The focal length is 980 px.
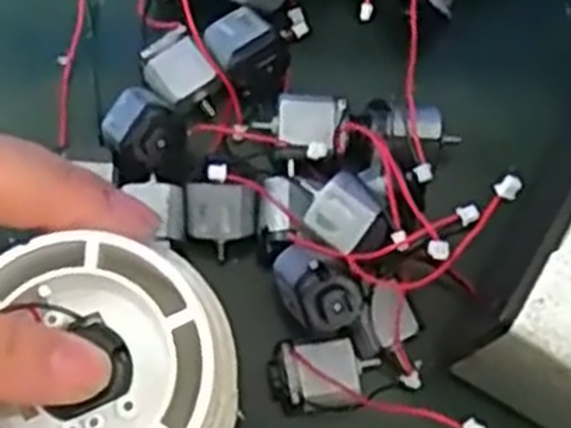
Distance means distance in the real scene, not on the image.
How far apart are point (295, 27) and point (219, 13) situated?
0.082ft

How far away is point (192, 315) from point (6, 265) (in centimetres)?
3.9

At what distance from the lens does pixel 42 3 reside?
30.8cm

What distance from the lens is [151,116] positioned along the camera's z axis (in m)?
0.270

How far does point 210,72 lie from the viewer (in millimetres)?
285

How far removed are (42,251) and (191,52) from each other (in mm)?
104

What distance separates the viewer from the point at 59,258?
0.199m

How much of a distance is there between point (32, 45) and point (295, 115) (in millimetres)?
89

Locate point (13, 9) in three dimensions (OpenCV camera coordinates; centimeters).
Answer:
(-8.7, -6.6, 30.7)

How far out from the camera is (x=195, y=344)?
0.640ft

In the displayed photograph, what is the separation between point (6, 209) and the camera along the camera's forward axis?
19.6 cm

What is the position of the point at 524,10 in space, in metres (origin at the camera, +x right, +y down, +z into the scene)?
(0.076, -0.065, 0.311)

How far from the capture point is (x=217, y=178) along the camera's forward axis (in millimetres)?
263

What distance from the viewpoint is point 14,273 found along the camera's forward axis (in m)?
0.197

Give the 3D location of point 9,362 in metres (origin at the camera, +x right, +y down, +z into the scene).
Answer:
(-0.051, 0.027, 0.180)

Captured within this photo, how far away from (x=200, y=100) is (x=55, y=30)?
0.057m

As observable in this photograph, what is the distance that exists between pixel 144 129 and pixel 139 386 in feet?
0.294

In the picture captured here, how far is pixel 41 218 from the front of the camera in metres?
0.199
